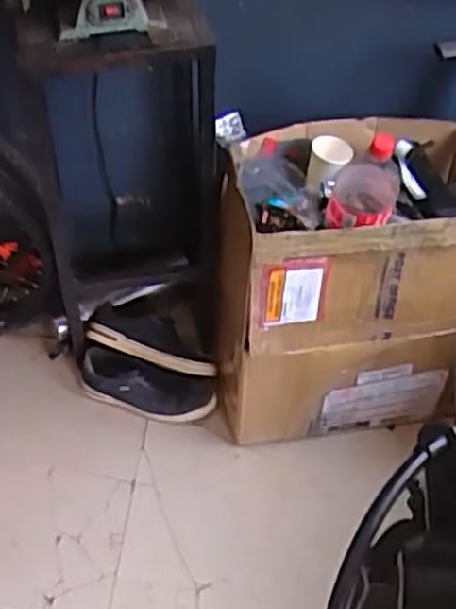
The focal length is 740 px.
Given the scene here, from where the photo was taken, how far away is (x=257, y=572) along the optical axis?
1.24 m

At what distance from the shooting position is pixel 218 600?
3.978ft

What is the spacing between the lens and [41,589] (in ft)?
3.96

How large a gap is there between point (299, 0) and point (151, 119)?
341 mm

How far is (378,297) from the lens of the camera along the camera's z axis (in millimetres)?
1160

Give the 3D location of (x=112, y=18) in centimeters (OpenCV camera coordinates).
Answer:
(-16.6, -41.1, 104.6)

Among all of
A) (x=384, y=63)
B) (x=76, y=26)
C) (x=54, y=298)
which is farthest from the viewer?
(x=54, y=298)

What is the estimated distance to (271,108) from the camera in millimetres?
1356

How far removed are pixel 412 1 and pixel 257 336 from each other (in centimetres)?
56.2

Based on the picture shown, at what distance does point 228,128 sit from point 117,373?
1.643ft

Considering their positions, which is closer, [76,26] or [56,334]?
[76,26]

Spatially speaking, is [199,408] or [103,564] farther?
[199,408]

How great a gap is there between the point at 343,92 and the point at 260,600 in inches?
33.37

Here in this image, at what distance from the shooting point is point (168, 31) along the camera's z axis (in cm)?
106.1

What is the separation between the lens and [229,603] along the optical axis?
1.21m

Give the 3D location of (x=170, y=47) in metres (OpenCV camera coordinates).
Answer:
(-0.084, -0.370, 1.059)

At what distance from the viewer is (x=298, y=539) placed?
1.26 metres

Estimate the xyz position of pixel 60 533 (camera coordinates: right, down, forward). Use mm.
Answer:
(-292, 400, 1275)

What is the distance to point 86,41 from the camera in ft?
3.54

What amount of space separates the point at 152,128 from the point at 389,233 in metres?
0.53

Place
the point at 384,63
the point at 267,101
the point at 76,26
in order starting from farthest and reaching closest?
the point at 267,101
the point at 384,63
the point at 76,26

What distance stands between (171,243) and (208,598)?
0.66 metres

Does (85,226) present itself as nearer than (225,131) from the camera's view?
No
